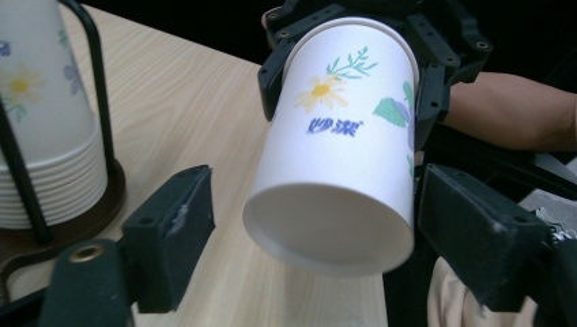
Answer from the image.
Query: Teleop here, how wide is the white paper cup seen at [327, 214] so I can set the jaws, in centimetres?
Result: 5.0
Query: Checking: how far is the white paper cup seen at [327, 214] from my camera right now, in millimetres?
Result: 91
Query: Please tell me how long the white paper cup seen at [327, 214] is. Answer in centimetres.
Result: 10.3
